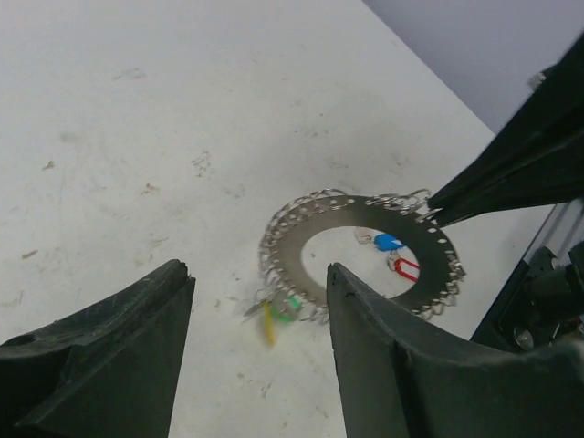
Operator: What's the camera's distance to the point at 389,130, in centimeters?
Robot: 60.6 cm
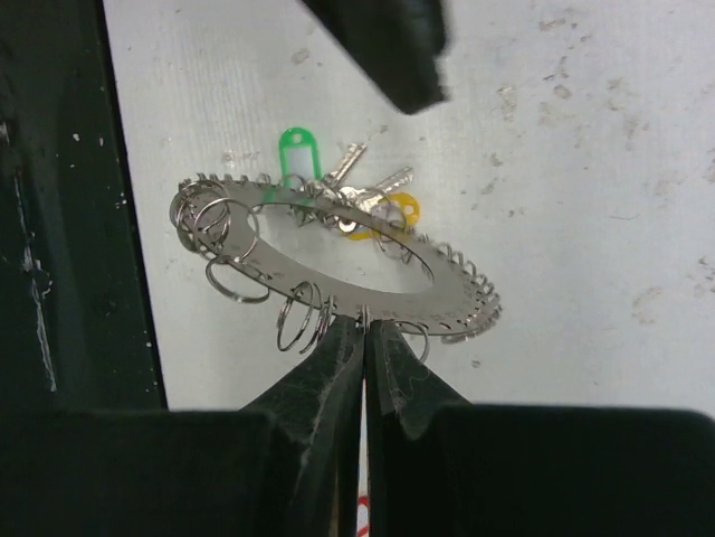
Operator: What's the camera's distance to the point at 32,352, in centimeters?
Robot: 30.0 cm
